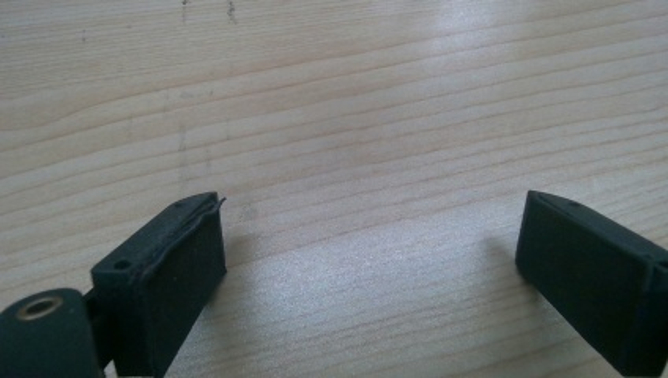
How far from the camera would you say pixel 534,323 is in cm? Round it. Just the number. 10
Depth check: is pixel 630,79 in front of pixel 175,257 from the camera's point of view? no
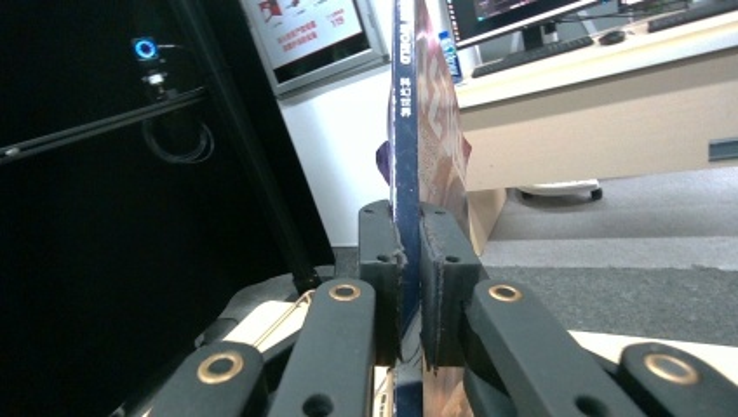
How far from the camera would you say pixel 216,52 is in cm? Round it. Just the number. 149
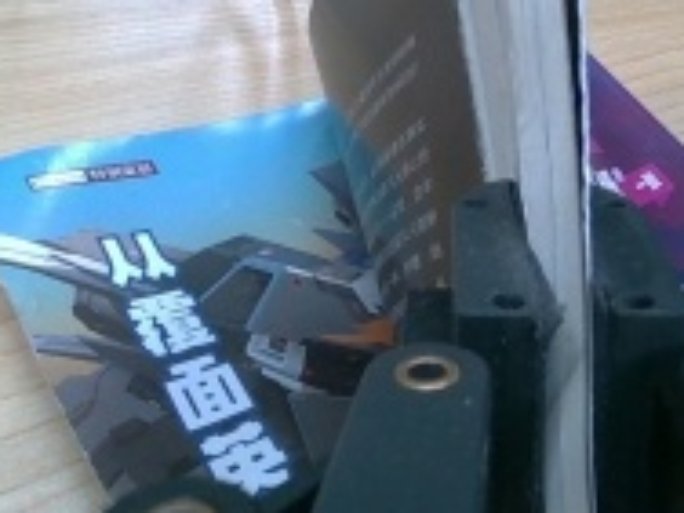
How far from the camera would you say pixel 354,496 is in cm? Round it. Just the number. 6
